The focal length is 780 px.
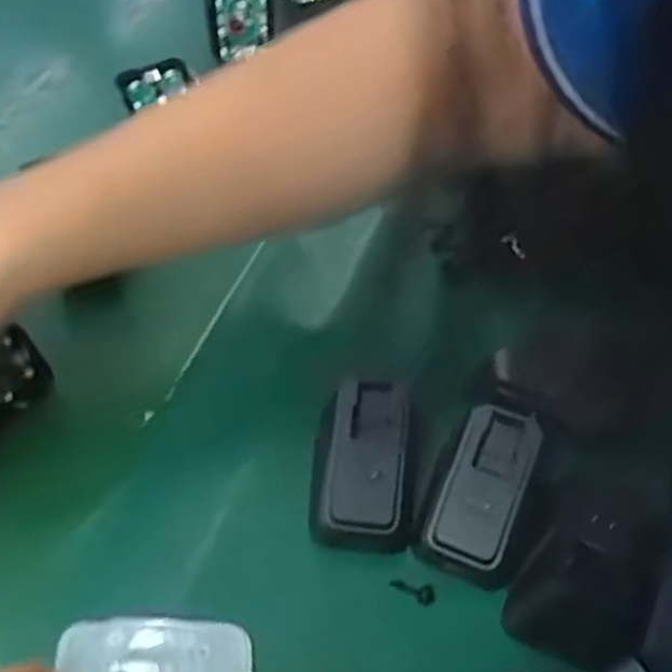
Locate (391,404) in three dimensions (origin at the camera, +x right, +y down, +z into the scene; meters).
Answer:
(0.023, 0.029, 0.324)

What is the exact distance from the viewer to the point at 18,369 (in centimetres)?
35.6

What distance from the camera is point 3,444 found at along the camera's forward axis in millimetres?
361

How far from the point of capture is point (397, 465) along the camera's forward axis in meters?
0.314

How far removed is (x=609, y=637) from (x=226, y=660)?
143mm

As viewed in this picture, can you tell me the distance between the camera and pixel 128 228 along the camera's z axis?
10.75 inches

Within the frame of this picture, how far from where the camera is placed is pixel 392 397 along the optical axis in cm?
32.4

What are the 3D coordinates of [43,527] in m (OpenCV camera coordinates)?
(-0.139, 0.091, 0.373)

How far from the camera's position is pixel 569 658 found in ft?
0.968

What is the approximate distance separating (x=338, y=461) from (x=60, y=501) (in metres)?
0.151

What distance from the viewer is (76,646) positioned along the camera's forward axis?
28.3cm

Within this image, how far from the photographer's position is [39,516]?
0.372m

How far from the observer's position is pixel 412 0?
28.9 cm

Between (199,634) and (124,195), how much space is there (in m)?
0.164

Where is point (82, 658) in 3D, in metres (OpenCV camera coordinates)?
(-0.091, 0.116, 0.282)
